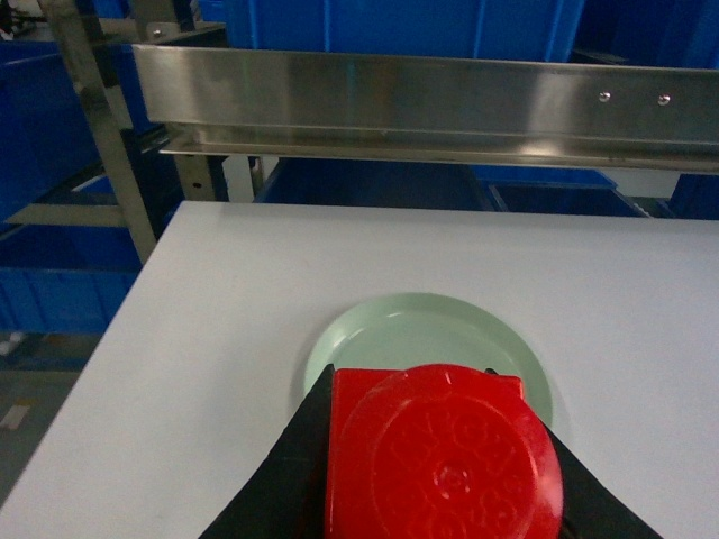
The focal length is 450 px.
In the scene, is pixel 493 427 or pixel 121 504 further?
pixel 121 504

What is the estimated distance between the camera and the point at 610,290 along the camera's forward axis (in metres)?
0.459

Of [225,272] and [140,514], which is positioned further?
[225,272]

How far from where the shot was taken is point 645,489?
304 millimetres

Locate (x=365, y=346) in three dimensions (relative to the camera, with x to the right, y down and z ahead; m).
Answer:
(-0.003, 0.055, 0.372)

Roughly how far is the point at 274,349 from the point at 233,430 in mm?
76

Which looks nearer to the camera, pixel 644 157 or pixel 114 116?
pixel 644 157

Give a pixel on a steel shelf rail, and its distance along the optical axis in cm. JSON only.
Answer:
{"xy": [428, 106], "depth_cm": 40.2}

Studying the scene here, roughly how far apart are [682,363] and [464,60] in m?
0.324

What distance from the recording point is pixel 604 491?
6.7 centimetres

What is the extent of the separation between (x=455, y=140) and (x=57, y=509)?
0.415m

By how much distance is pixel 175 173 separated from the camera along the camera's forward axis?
64.5cm

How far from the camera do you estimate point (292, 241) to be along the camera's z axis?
489 mm

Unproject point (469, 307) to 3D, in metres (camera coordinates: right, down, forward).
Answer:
(0.089, 0.024, 0.402)

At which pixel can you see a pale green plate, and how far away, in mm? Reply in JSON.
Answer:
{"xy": [421, 331], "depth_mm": 392}

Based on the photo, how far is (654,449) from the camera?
1.072 ft

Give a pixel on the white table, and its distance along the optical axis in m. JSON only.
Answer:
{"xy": [224, 303], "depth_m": 0.412}

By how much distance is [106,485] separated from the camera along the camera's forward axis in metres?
0.290

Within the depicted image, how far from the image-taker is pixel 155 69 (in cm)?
38.8

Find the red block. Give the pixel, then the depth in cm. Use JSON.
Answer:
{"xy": [439, 455], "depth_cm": 6.2}

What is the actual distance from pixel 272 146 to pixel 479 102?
7.74 inches
